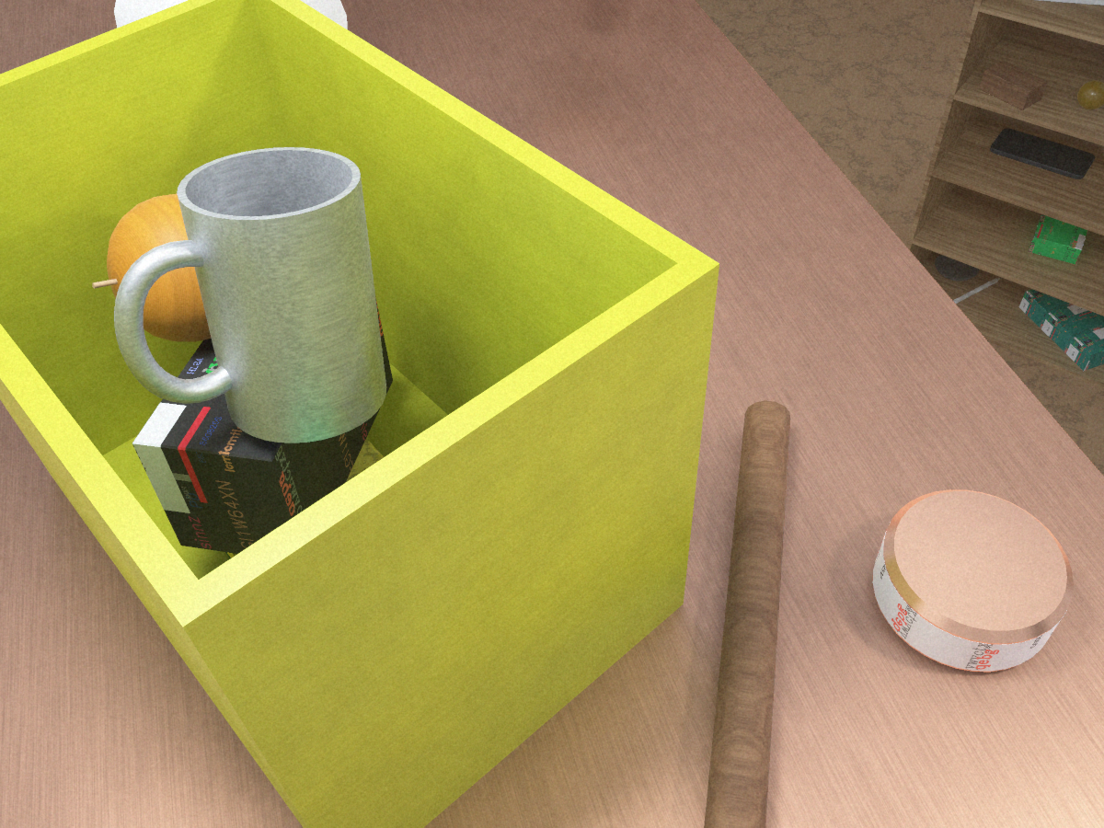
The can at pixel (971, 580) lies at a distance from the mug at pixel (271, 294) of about 33.3 cm.
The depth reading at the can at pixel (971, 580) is 46.9 cm.
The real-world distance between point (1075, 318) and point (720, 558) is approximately 143.8 cm.
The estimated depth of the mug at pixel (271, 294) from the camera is 38.4 cm.
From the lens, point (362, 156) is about 49.0 cm away.
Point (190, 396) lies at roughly 40.8 cm from the camera.
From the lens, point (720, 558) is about 52.3 cm away.
